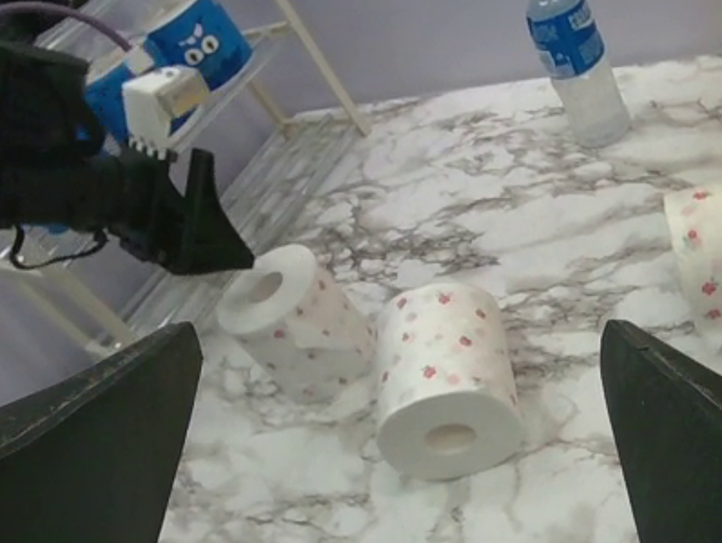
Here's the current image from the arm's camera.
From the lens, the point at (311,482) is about 64 centimeters away.
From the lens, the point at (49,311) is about 92 centimeters away.
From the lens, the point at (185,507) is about 71 centimeters away.
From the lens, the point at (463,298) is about 57 centimeters away.
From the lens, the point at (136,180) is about 56 centimeters away.
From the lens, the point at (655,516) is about 11 centimeters away.
